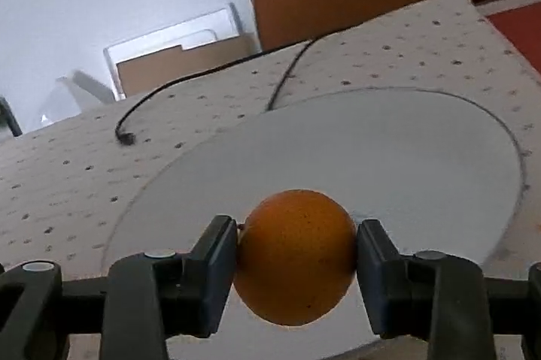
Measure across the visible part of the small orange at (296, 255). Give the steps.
True size ≈ 3.3 cm
Endpoints: (289, 325), (304, 190)
Apparent size = sqrt((304 - 289)^2 + (325 - 190)^2) = 136 px
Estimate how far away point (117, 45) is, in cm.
175.0
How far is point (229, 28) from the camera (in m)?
1.712
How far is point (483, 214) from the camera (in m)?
0.221
